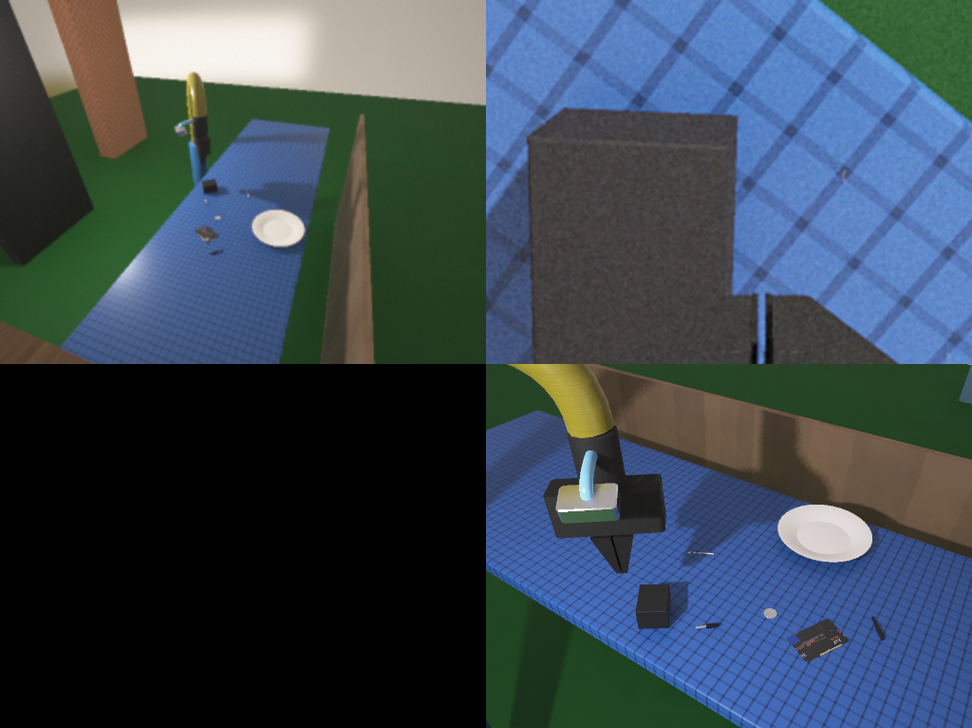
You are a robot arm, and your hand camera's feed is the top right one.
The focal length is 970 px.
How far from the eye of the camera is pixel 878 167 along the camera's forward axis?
276 millimetres

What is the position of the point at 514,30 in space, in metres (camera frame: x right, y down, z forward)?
(-0.059, -0.042, 0.273)

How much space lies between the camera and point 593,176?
0.239 meters

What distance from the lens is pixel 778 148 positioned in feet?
0.908

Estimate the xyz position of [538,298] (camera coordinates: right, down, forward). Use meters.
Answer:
(-0.048, 0.030, 0.248)

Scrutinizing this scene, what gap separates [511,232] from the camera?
28.8cm

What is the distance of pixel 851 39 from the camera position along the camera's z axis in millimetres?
268

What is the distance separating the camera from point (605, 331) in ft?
0.818

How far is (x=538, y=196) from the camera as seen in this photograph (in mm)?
241

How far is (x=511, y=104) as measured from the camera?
279 mm

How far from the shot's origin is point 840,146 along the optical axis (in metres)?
0.276

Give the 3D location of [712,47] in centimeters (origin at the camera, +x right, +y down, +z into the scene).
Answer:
(-0.5, -3.7, 27.1)
